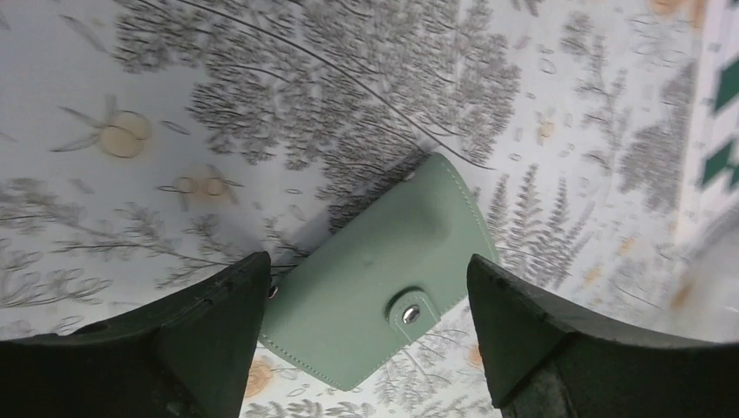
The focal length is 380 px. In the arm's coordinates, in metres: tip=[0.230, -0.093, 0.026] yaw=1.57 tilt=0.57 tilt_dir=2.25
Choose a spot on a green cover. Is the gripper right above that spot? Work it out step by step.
Green cover: at (389, 266)
Spot straight below the gripper: (365, 260)
Gap right in the image ≈ 0.009 m
Gap up in the image ≈ -0.005 m
Image right, in the arm's axes = (cos(yaw), sin(yaw)) = (cos(1.57), sin(1.57)) = (0.001, 1.000)
Image up, in the arm's axes = (-sin(yaw), cos(yaw)) = (-1.000, 0.001)
Move = gap right · image right + gap up · image up = 0.009 · (0.001, 1.000) + (-0.005) · (-1.000, 0.001) = (0.005, 0.009) m
Goal = tip + move = (0.230, -0.093) + (0.005, 0.009) = (0.235, -0.084) m
Length of the move = √(0.005² + 0.009²) = 0.010 m
Lined up (within 0.02 m)? 0.010 < 0.02, so yes
